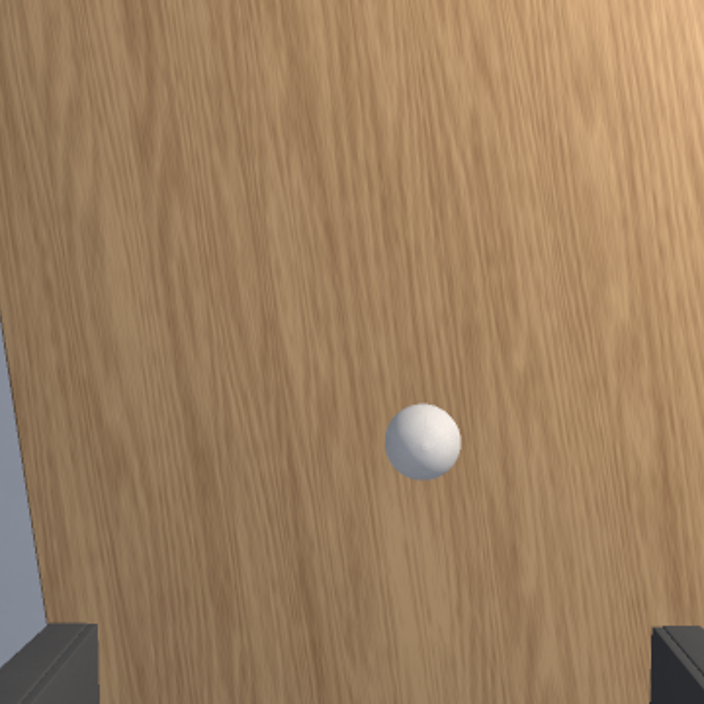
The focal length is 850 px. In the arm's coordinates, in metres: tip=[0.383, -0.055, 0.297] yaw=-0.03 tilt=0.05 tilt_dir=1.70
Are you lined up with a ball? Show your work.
Ball: pixel (423, 442)
Going straight down, the gripper lands at: (379, 432)
Error right in the image ≈ 0.022 m
Error up in the image ≈ 0.000 m
Image right, in the arm's axes = (cos(yaw), sin(yaw)) = (cos(-0.03), sin(-0.03)) = (1.000, -0.030)
Image up, in the arm's axes = (-sin(yaw), cos(yaw)) = (0.030, 1.000)
Move = error right × image right + error up × image up = 0.022 × (1.000, -0.030) + 0.000 × (0.030, 1.000) = (0.022, -0.001) m
Target = tip + move = (0.383, -0.055) + (0.022, -0.001) = (0.405, -0.056) m
Length of the move = √(0.022² + (-0.001)²) = 0.022 m
Lined up (within 0.02 m)? 0.022 ≥ 0.02, so no
